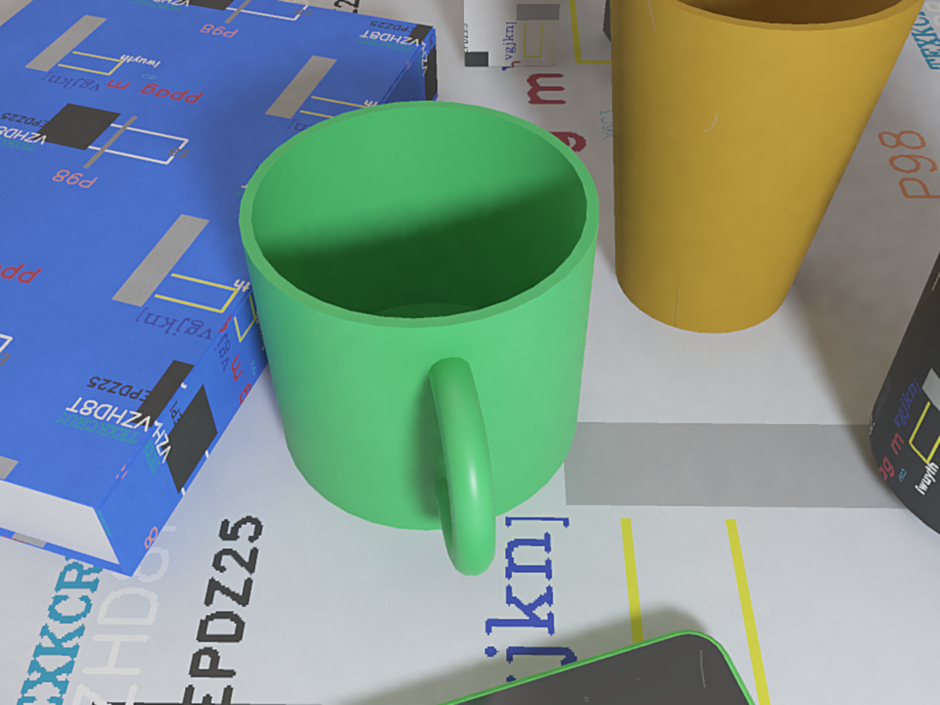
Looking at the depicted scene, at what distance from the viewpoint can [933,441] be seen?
10.32 inches

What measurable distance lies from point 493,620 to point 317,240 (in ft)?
0.389

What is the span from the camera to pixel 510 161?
0.949ft

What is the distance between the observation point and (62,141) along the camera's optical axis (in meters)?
0.356

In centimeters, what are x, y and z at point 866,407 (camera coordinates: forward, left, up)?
(31.3, -12.0, -1.7)

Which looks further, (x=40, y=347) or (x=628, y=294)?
(x=628, y=294)

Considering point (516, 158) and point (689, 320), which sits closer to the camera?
point (516, 158)

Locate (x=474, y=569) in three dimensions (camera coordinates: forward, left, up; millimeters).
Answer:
(234, -1, -49)

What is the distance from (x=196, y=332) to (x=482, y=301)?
3.65 inches

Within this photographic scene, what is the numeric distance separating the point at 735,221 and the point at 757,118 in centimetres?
3.7

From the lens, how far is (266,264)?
24.1cm

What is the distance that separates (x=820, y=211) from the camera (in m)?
0.305

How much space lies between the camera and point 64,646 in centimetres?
26.1

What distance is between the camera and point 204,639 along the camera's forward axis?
26.2cm

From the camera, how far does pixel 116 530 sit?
261mm

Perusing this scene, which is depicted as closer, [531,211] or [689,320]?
[531,211]

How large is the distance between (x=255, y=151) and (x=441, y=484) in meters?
0.148
